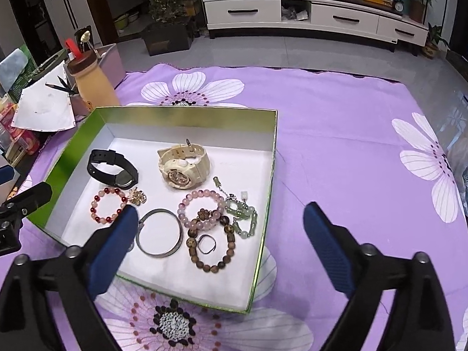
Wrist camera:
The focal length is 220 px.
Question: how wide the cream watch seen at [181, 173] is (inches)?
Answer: 2.4 inches

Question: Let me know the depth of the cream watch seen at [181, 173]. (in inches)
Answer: 10.1 inches

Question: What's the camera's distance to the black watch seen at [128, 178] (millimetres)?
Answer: 287 millimetres

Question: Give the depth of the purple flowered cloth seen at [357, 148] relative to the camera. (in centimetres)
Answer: 27.8 centimetres

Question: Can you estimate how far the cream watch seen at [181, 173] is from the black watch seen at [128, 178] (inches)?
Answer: 3.6 inches

